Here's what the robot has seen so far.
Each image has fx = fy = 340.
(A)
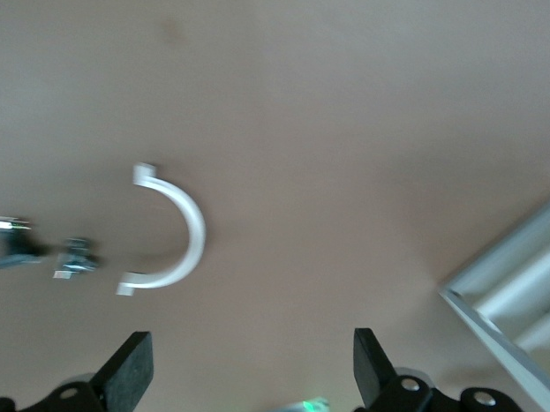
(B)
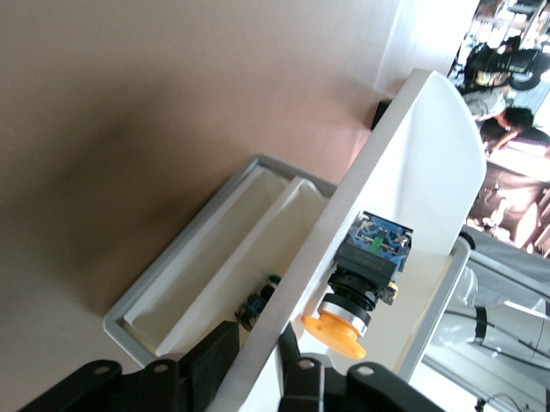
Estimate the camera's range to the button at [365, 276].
17.3 centimetres
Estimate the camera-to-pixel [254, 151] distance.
48.0 centimetres
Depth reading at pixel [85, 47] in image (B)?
24.4 centimetres
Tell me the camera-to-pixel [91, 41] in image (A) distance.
40.1 centimetres
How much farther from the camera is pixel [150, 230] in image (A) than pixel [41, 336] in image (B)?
16.5 centimetres
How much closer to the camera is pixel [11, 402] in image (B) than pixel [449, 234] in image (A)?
22.4 centimetres
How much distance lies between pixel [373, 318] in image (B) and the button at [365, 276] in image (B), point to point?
20.1 centimetres
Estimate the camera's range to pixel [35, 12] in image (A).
38.6 centimetres
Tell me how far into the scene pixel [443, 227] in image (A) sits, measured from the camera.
54.4 centimetres
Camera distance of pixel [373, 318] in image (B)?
34.9 centimetres
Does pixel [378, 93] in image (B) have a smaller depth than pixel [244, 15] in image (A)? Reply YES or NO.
NO
